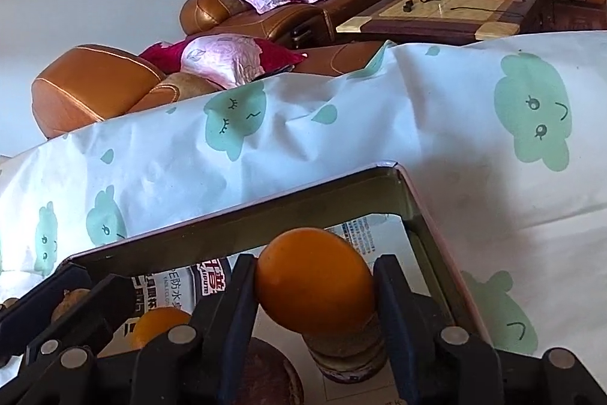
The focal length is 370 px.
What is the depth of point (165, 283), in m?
0.19
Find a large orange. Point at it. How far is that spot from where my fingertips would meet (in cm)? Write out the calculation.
Where the fingertips would meet: at (315, 271), depth ≈ 12.9 cm
Large orange: at (313, 282), depth ≈ 10.1 cm
Ahead = object depth - fingertip depth = 10.1 - 12.9 = -2.8 cm
Right of the fingertips ≈ -0.1 cm
Down from the fingertips ≈ -0.5 cm
Straight-line distance = √(ahead² + right² + down²) = √((-2.8)² + (-0.1)² + (-0.5)²) = 2.8 cm
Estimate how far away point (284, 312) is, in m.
0.10
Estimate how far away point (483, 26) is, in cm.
116.2
